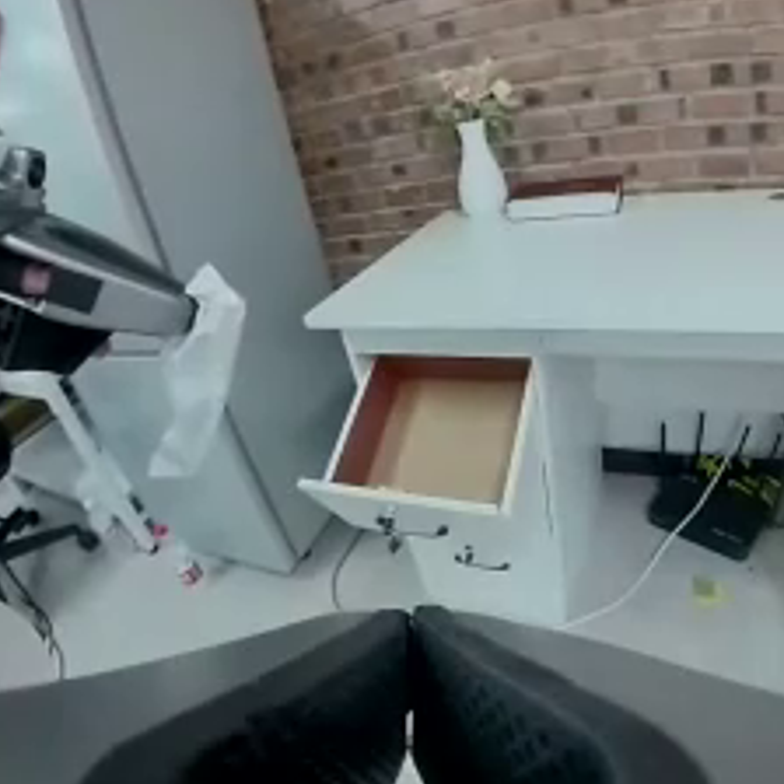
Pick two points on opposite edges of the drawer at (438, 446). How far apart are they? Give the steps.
Actual size ≈ 31.4 cm
Edges: (344, 434), (524, 457)
Size in the image = √((524 - 344)² + (457 - 434)²) = 181 px
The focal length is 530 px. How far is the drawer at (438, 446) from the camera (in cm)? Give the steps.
Depth = focal length × actual size / size in the image = 530 × 31.4 / 181 = 91.9 cm
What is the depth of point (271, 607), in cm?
132.5
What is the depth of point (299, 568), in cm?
143.0
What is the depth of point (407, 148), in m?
1.34
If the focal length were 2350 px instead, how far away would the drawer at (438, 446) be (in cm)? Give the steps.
Depth = focal length × actual size / size in the image = 2350 × 31.4 / 181 = 407.7 cm
